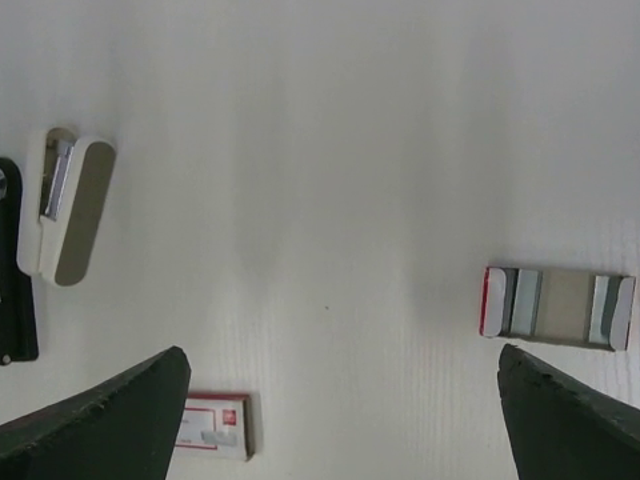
| the stapler @ (70, 168) L-R distance from jaws (millimeters) | left by 181 |
| gripper approach offset of the stapler @ (70, 168) (millimeters) | 195 |
